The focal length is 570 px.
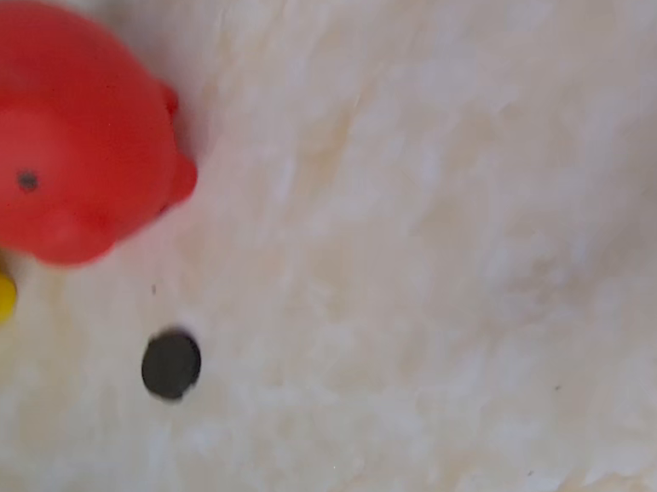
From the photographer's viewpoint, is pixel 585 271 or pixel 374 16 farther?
pixel 374 16

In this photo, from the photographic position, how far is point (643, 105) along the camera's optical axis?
9.04 inches

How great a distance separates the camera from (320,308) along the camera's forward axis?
0.298m

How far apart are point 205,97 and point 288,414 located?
185 mm

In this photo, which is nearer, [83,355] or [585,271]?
[585,271]

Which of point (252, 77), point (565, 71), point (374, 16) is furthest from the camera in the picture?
point (252, 77)

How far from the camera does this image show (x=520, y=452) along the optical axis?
222 mm

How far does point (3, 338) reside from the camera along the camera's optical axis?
429 millimetres

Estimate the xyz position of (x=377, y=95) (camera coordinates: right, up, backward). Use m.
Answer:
(0.028, 0.071, -0.310)

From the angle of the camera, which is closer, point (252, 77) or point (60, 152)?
point (60, 152)

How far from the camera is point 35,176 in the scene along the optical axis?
0.986 feet

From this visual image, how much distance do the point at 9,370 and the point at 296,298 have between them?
0.214m

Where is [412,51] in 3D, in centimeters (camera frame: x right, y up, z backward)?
(4.5, 9.1, -30.5)

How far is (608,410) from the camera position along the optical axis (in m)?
0.206

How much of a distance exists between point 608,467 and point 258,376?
180 millimetres

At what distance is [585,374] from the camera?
0.704 feet

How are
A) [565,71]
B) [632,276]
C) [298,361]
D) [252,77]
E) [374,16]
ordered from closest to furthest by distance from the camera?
1. [632,276]
2. [565,71]
3. [298,361]
4. [374,16]
5. [252,77]

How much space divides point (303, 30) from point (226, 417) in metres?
0.201

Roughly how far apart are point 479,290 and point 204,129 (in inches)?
7.71

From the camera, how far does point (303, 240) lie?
1.032 ft

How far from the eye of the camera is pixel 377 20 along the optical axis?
32.3cm

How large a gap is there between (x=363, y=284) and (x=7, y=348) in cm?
25.8

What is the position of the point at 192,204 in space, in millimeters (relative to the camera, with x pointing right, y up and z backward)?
(-71, 19, -365)
